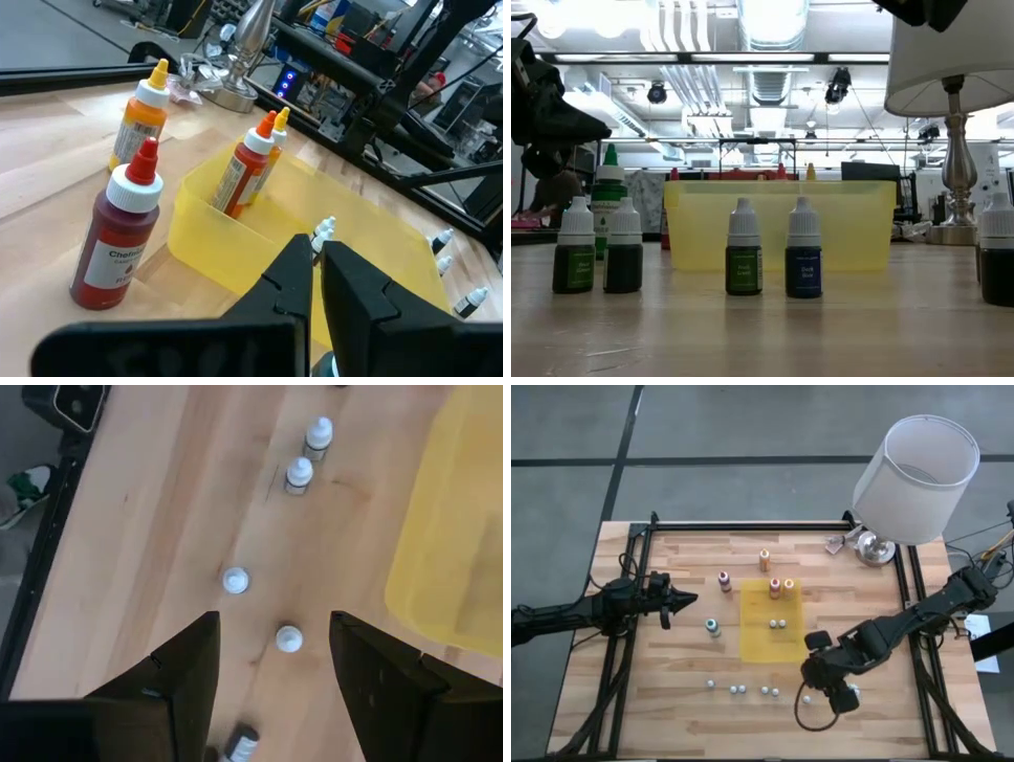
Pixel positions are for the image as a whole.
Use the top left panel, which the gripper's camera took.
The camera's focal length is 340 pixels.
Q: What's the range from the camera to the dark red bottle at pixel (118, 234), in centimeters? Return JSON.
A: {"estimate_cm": 19.3}
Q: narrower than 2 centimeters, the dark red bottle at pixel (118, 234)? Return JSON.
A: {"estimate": false}
